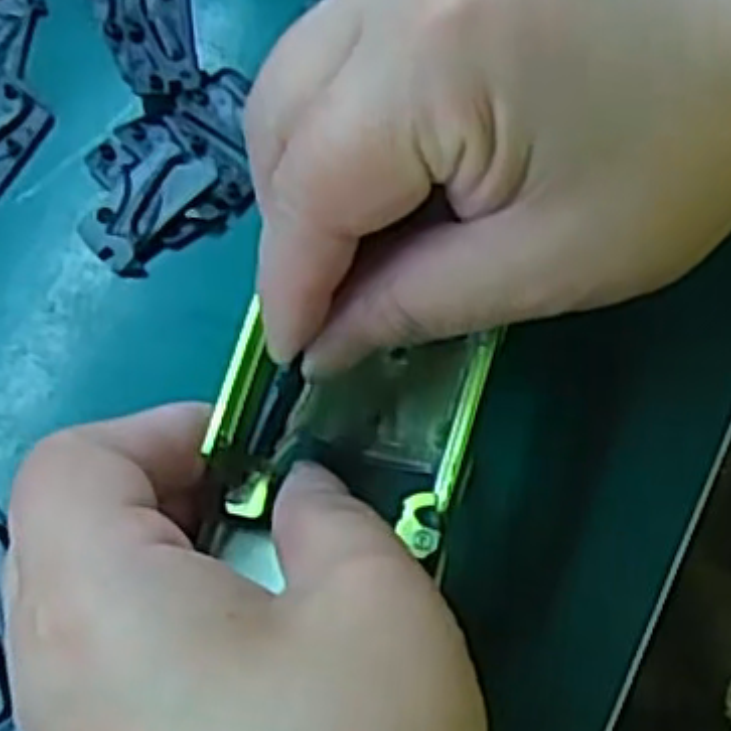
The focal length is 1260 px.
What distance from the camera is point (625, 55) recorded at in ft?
0.719

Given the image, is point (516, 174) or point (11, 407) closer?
point (516, 174)

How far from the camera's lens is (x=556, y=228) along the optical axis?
0.233 meters

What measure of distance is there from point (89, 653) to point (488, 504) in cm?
11.6

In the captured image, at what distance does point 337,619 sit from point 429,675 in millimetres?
18

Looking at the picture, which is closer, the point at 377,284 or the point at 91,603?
the point at 91,603

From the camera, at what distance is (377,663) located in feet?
0.675

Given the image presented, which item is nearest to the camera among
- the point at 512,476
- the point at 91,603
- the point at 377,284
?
the point at 91,603

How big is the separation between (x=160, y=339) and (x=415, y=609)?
0.121 meters

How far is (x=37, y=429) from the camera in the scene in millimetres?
303

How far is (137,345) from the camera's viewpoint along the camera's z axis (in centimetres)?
31.0

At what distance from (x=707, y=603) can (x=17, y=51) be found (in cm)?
23.4

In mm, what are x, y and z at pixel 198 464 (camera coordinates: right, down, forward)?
(-34, 20, 262)

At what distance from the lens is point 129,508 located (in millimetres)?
228

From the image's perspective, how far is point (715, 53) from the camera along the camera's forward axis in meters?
0.225

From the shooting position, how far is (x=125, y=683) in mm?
203

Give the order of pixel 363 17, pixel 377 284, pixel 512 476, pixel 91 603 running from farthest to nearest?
1. pixel 512 476
2. pixel 377 284
3. pixel 363 17
4. pixel 91 603

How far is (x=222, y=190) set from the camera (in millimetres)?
316

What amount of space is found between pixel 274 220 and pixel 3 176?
0.108 m

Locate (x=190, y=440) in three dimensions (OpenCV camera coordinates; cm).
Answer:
(-3.6, 1.5, 26.2)

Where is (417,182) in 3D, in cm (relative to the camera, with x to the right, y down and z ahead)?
(1.0, -3.3, 23.0)

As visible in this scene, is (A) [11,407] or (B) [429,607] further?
(A) [11,407]

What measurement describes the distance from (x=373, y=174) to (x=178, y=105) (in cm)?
11.3
